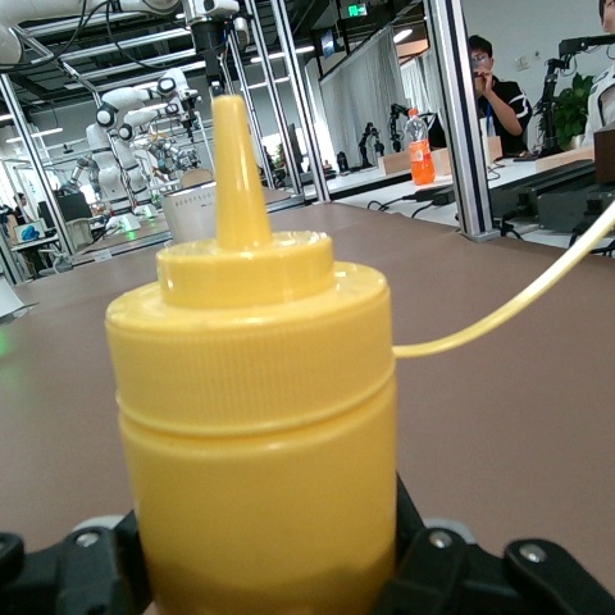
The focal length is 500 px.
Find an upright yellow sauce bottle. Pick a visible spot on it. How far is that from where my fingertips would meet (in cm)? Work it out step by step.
Where the fingertips would meet: at (289, 490), depth ≈ 16.4 cm
Upright yellow sauce bottle: at (255, 411), depth ≈ 9.2 cm
Ahead = object depth - fingertip depth = 9.2 - 16.4 = -7.2 cm
Right of the fingertips ≈ -0.2 cm
Down from the fingertips ≈ -4.1 cm
Distance = √(ahead² + right² + down²) = √((-7.2)² + (-0.2)² + (-4.1)²) = 8.3 cm
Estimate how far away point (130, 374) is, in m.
0.096
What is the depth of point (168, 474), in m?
0.097
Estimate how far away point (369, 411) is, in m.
0.102
